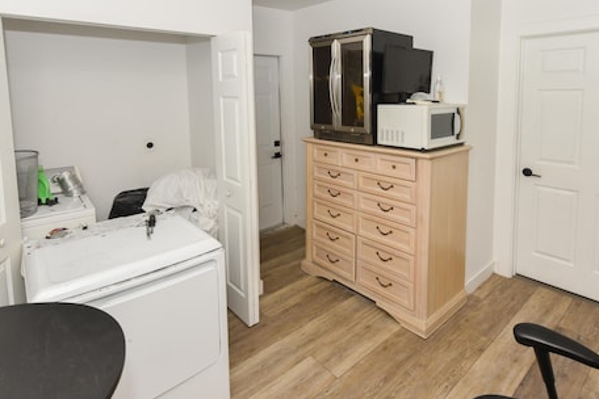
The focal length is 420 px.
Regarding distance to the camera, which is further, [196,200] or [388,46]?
[196,200]

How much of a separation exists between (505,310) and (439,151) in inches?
51.8

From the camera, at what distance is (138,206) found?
3.44 metres

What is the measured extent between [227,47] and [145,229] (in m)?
1.29

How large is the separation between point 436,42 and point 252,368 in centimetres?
255

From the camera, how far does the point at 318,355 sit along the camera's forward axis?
260cm

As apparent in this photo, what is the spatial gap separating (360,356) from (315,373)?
0.32m

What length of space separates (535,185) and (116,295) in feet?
10.1

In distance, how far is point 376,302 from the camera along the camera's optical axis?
310 cm

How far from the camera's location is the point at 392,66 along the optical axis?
9.26ft

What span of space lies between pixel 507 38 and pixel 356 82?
1294mm

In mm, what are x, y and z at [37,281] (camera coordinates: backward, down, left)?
(-1621, 306, 975)

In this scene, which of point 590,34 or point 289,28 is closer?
point 590,34

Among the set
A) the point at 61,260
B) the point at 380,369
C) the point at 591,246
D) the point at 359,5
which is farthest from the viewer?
the point at 359,5

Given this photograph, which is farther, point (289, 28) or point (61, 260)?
point (289, 28)

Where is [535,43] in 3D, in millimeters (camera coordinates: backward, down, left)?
(-3053, -1180, -1790)

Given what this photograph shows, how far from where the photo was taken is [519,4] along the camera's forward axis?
9.94 feet

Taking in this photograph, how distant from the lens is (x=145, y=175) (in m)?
3.81

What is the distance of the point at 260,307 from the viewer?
125 inches

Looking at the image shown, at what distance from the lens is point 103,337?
3.41ft

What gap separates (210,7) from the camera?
278cm

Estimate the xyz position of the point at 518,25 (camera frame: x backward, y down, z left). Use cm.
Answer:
(-306, -132, -166)

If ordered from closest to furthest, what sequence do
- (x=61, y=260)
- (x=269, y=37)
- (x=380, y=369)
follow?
(x=61, y=260) < (x=380, y=369) < (x=269, y=37)
